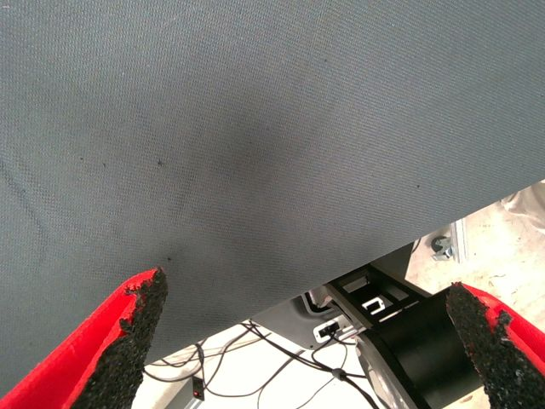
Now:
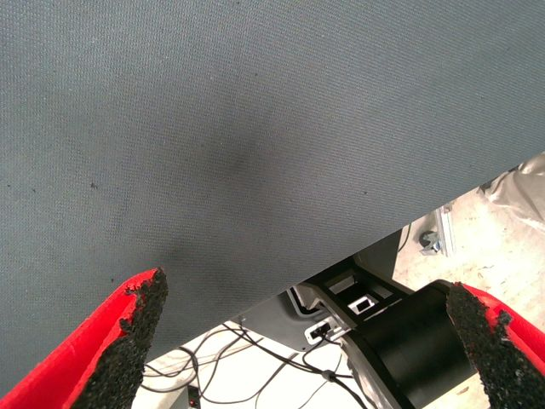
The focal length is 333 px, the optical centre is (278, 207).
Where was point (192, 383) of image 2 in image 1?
[196, 374]
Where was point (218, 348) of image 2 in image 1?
[225, 341]
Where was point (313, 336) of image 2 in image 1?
[322, 335]
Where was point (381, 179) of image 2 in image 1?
[436, 174]
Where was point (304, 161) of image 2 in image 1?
[365, 152]
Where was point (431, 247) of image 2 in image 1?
[443, 252]
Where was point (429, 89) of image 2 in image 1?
[491, 86]
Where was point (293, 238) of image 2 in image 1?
[347, 228]
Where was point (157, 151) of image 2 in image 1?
[228, 133]
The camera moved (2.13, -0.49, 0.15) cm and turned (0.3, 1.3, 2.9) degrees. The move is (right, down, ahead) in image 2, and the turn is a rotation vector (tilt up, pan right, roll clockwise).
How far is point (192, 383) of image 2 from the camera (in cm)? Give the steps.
Same point in image 1: (196, 374)
Lens distortion: small
With the camera's turn undone = (196, 374) rotated by (-0.3, -1.3, -2.9) degrees = (196, 381)
Shift in x = 196 - 192 = 4 px, too small to triangulate
Depth by eye ≈ 121.1 cm
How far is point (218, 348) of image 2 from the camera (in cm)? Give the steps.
Same point in image 1: (225, 341)
Lens distortion: small
With the camera's turn undone = (225, 341) rotated by (-0.3, -1.3, -2.9) degrees = (224, 346)
Shift in x = 224 - 218 = 6 px, too small to triangulate
Depth by eye ≈ 119.7 cm
